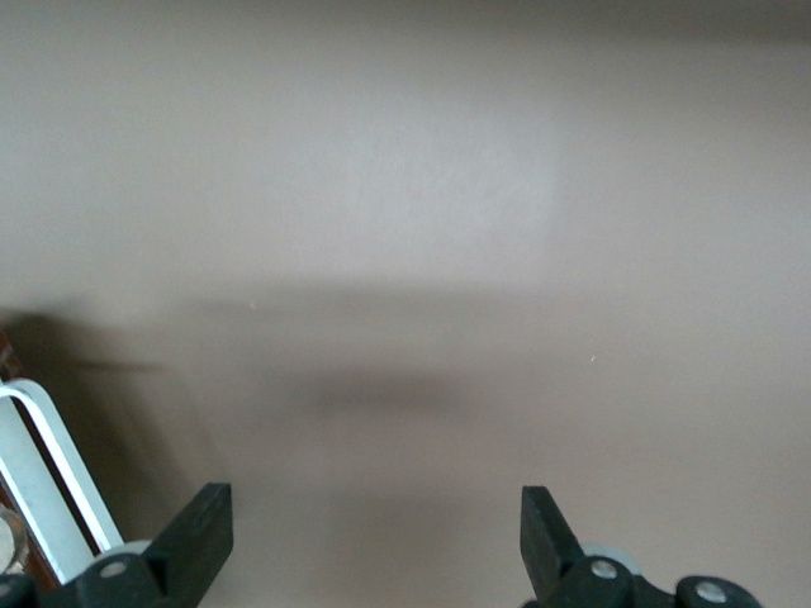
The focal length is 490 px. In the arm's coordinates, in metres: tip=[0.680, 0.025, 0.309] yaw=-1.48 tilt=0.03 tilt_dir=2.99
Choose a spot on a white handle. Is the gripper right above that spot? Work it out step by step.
White handle: pixel (75, 465)
Spot straight below the gripper: (397, 302)
Offset right in the image: about -0.223 m
Offset up in the image: about -0.086 m
Image right, in the arm's axes = (cos(yaw), sin(yaw)) = (cos(-1.48), sin(-1.48)) = (0.091, -0.996)
Image up, in the arm's axes = (-sin(yaw), cos(yaw)) = (0.996, 0.091)
Move = offset right * image right + offset up * image up = -0.223 * (0.091, -0.996) + (-0.086) * (0.996, 0.091) = (-0.106, 0.214) m
New position = tip + move = (0.680, 0.025) + (-0.106, 0.214) = (0.574, 0.239) m
Distance to move = sqrt((-0.106)^2 + 0.214^2) = 0.239 m
Lined up (within 0.02 m)? 0.239 >= 0.02, so no
